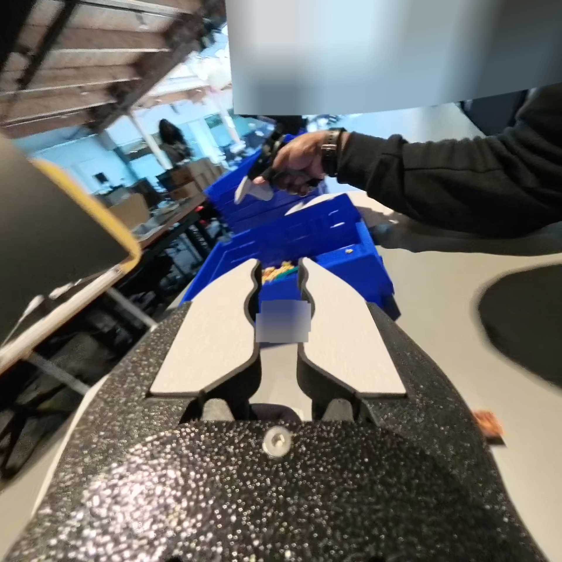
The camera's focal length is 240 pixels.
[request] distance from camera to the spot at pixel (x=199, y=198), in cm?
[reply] 222.9 cm.
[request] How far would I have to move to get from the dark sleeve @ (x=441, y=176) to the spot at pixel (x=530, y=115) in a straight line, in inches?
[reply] 3.7 in.
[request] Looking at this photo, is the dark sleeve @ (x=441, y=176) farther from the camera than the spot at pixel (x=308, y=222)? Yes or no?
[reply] No.
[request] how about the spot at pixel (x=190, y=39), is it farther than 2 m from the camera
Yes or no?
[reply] Yes.
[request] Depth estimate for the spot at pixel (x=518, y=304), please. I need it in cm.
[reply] 25.5 cm.
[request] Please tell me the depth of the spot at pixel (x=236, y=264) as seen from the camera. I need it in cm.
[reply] 51.8 cm.
